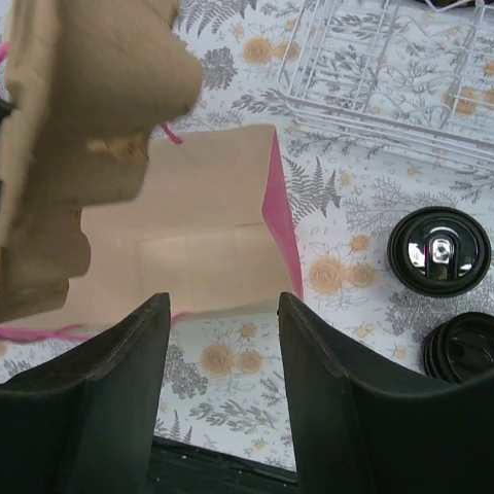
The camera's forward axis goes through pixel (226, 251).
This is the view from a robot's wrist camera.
Report x, y, z in cm for the brown cup carrier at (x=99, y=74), relative to the camera, with axes x right, y down, z forward.
-2.7, -3.7, 8.5
